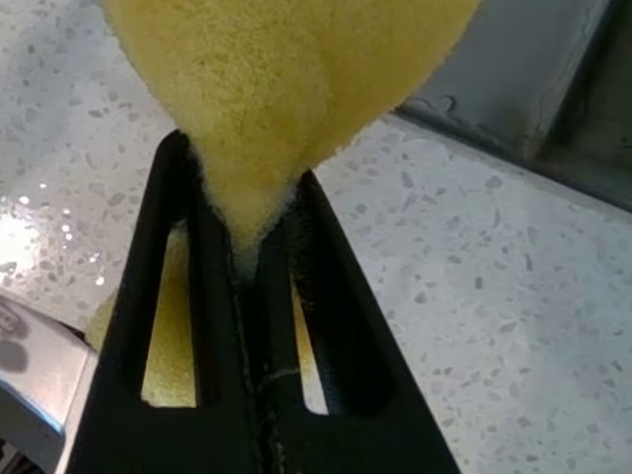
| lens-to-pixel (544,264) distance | 28 centimeters |
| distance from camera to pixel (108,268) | 27 centimeters |
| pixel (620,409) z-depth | 29 centimeters |
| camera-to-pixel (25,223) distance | 27 centimeters |
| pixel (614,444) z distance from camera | 29 centimeters |
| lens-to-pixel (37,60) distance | 26 centimeters |
